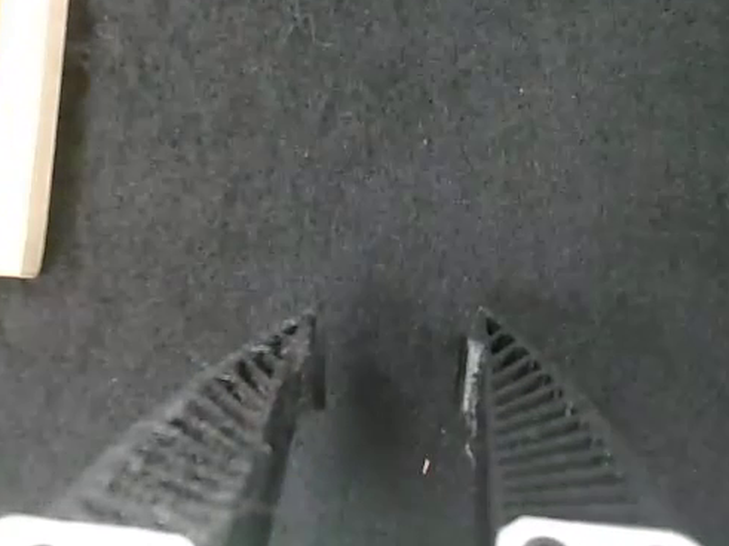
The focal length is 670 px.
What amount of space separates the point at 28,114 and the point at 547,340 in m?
0.116

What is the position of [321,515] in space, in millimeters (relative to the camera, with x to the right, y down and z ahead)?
(-9, 51, 148)

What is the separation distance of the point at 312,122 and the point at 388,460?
74 mm

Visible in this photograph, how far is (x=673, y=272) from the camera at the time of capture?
0.474ft

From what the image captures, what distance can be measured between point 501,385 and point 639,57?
0.081 m

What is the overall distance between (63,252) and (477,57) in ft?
0.320

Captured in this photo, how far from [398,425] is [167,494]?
68mm

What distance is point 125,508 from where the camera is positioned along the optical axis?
0.085 meters

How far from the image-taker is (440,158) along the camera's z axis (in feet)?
0.470

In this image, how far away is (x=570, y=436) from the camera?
95mm

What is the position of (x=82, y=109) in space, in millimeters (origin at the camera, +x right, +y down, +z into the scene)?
(-60, -35, 142)

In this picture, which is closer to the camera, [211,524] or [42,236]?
[211,524]

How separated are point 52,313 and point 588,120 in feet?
0.398

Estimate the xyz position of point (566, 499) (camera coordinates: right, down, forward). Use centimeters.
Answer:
(2.5, 2.8, 8.6)

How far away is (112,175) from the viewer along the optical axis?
143 millimetres

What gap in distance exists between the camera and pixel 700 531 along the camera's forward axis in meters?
0.148

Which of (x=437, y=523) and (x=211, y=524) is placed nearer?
(x=211, y=524)

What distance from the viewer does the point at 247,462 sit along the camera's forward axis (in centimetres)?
9.2

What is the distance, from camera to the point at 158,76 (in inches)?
5.61

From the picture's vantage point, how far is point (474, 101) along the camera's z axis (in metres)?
0.143
